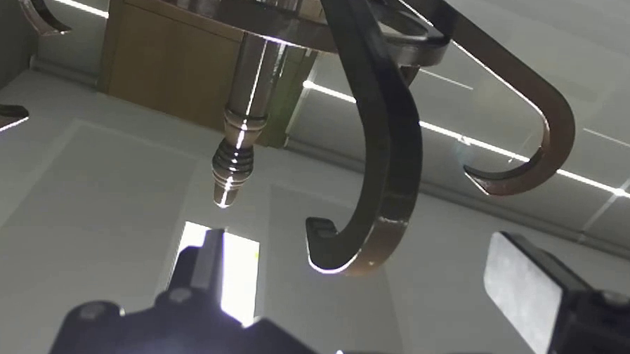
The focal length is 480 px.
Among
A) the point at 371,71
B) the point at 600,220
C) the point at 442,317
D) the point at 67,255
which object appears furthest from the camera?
the point at 600,220

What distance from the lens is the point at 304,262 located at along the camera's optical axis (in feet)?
4.435

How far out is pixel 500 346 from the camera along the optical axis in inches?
82.97

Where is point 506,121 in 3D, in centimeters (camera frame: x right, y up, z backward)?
(105.7, 30.7, -284.4)

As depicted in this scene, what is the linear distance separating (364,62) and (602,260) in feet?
11.472

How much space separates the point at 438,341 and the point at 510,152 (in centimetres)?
140.6

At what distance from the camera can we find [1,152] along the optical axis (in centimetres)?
185.1

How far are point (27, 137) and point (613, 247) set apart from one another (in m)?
3.512

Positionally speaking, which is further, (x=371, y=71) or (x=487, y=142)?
(x=487, y=142)

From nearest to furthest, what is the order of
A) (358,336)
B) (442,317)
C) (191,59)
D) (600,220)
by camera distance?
1. (358,336)
2. (442,317)
3. (191,59)
4. (600,220)

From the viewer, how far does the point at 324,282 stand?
131.5cm

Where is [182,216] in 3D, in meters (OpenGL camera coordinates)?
(-0.370, -0.111, -1.301)

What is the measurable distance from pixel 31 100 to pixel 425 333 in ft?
6.912

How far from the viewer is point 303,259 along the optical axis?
1.355 meters

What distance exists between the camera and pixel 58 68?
2.487 metres

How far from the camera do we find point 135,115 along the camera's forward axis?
2.472 m

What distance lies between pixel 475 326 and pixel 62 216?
175.0 cm

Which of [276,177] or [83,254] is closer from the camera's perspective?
[83,254]

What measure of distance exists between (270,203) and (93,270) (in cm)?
61.7

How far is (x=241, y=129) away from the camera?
0.459 metres

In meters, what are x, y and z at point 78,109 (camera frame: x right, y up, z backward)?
(-1.189, 0.338, -2.303)

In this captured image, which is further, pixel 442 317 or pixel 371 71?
pixel 442 317

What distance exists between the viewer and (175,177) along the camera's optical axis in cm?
143.5
